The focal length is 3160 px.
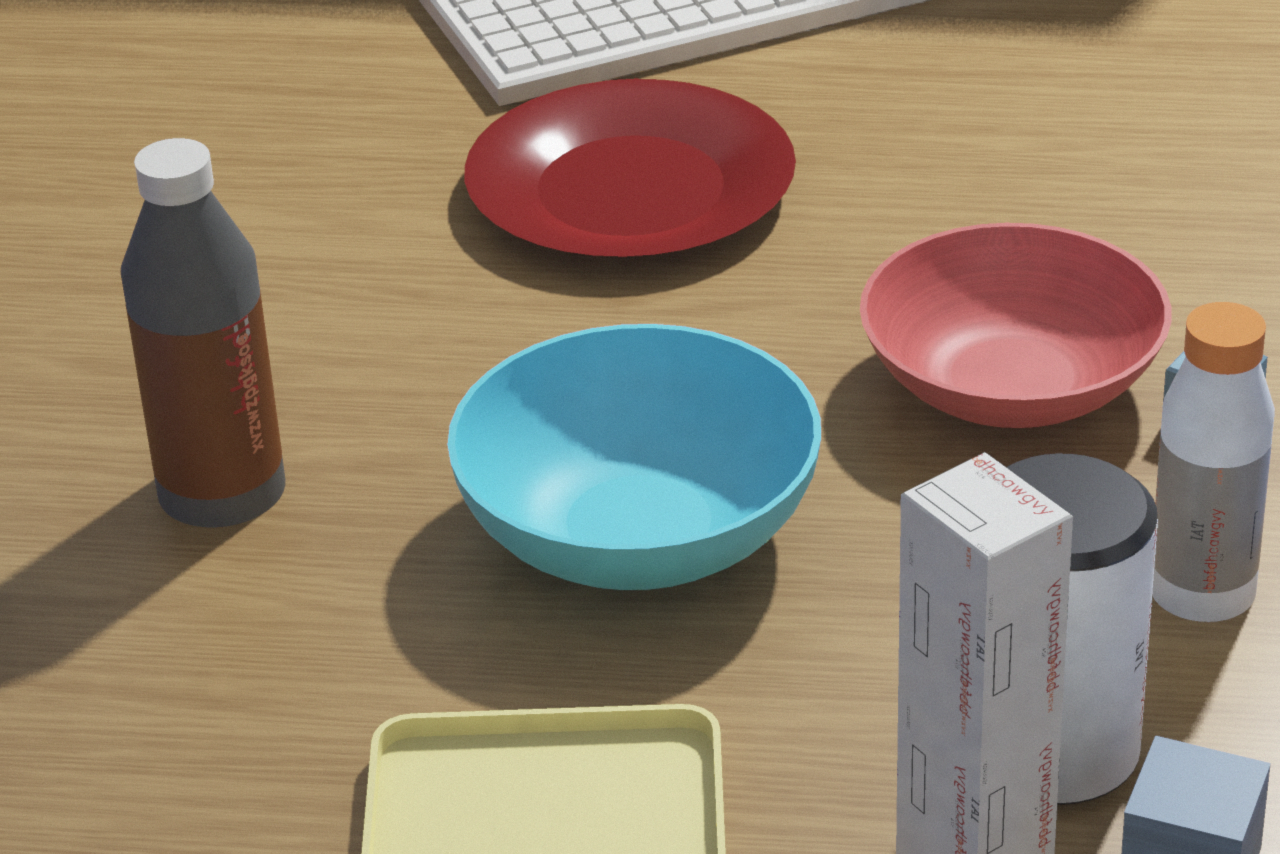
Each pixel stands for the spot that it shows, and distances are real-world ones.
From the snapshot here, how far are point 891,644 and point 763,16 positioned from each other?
486 mm

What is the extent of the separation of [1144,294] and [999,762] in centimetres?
38.2

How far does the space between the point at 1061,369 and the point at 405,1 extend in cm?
47.8

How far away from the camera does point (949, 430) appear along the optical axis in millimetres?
1377

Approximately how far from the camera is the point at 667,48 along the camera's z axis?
162.7 cm

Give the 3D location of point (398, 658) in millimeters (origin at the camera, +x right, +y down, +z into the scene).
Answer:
(-97, 93, 1270)

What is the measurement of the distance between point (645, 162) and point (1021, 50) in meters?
0.220

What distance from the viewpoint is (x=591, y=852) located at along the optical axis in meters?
1.173

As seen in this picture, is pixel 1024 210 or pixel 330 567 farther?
pixel 1024 210

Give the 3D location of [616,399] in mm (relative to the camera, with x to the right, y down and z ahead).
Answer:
(-10, -12, 1368)

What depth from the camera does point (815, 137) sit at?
1.574 m

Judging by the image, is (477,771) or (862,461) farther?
(862,461)

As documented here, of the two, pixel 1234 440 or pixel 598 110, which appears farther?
pixel 598 110

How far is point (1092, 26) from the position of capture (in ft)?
5.417

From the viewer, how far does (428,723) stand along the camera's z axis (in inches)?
48.17

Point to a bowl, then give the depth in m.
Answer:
[1015,322], 1.430 m

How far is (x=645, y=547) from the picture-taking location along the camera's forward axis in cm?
124.0

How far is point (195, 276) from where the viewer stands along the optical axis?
50.04 inches
